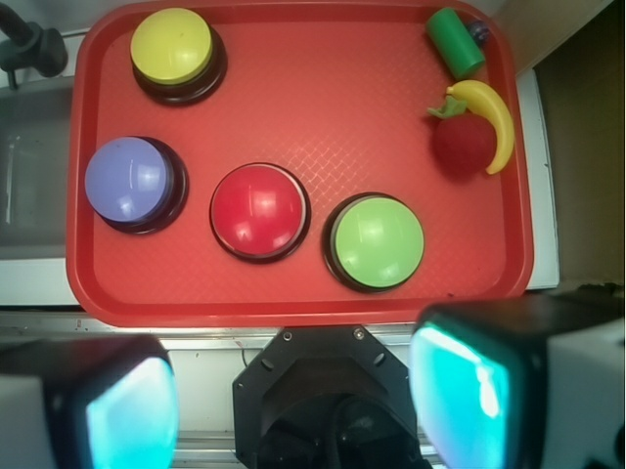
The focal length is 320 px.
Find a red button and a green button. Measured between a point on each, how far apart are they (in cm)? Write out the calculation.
Red button: pixel (258, 209), depth ≈ 25.1 cm
Green button: pixel (376, 242), depth ≈ 25.3 cm
Offset in the image plane ≈ 9.5 cm
Depth offset = 25.3 − 25.1 = 0.2 cm
Distance = √(offset in the image plane² + depth offset²) = √(9.5² + 0.2²) = 9.5 cm
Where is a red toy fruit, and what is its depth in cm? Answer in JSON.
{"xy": [463, 146], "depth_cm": 26.4}
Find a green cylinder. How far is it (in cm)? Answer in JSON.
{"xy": [454, 42], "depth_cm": 28.0}
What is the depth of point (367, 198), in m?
0.261
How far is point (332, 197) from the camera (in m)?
0.290
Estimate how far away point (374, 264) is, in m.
0.255
